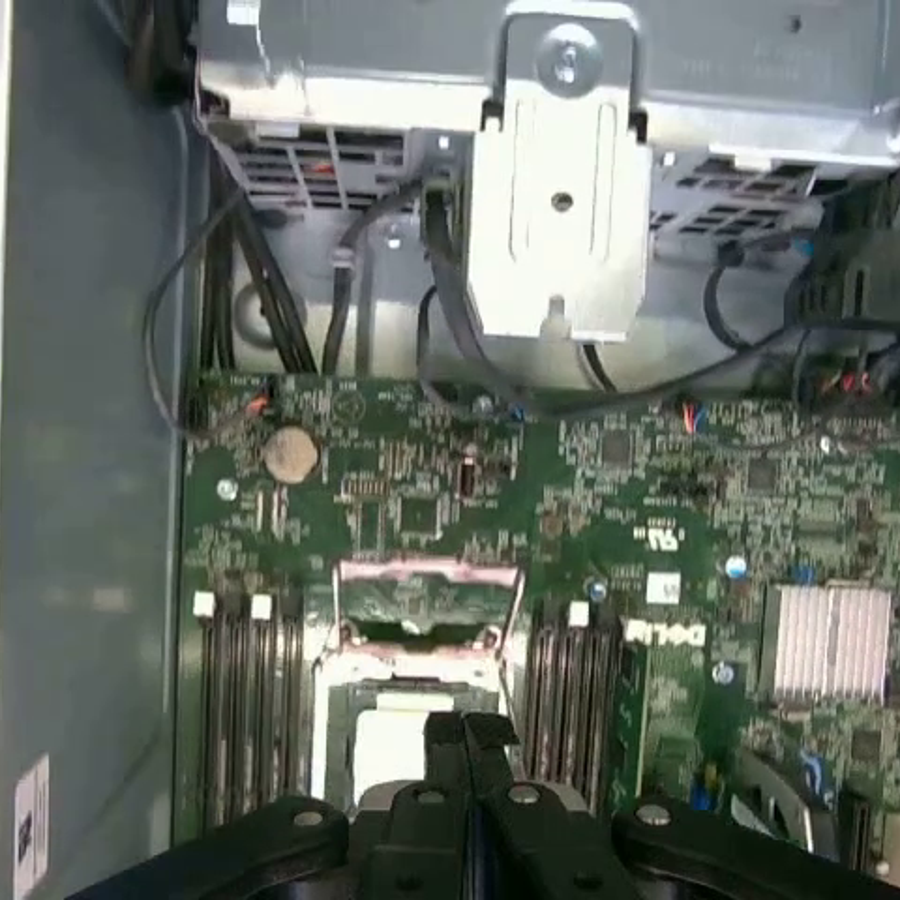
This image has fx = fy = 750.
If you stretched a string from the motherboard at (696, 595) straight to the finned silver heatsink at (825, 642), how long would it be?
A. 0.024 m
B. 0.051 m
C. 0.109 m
B
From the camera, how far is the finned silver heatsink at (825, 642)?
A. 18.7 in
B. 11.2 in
B
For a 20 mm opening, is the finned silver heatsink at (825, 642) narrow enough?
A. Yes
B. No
B
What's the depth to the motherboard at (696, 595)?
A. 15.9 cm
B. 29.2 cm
B
